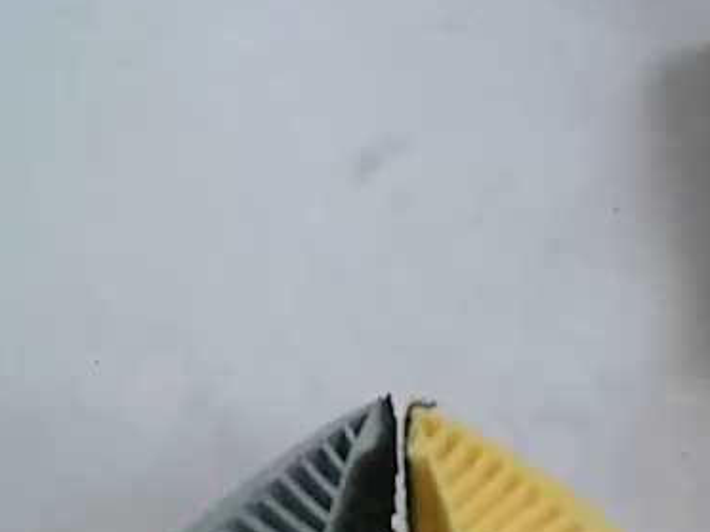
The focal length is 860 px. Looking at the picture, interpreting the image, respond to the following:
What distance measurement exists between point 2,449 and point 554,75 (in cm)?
24.0

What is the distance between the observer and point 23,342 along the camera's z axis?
12.13 inches

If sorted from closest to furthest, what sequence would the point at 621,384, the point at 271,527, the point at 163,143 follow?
1. the point at 271,527
2. the point at 621,384
3. the point at 163,143

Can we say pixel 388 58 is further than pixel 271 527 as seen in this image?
Yes

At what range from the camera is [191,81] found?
378 mm

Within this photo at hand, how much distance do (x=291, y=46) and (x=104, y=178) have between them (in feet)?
0.320

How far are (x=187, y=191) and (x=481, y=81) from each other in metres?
0.124

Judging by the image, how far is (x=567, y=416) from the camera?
253 mm

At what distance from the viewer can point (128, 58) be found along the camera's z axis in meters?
0.395

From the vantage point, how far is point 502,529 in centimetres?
10.1

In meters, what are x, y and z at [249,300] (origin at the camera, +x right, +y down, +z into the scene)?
(-0.036, 0.012, 0.302)

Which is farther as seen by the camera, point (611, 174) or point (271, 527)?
point (611, 174)

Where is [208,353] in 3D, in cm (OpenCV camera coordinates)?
(-4.8, 2.9, 29.1)

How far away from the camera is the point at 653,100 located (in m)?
0.325

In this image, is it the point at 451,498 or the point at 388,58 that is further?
the point at 388,58

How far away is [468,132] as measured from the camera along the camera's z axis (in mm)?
331

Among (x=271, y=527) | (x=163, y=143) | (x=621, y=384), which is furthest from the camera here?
(x=163, y=143)

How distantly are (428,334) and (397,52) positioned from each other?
5.66 inches

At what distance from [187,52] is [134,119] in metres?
0.043

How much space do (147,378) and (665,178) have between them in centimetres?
19.1

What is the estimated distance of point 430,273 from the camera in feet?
0.960

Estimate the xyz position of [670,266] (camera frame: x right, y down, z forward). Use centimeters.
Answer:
(10.6, 0.0, 27.9)

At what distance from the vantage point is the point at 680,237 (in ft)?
0.936
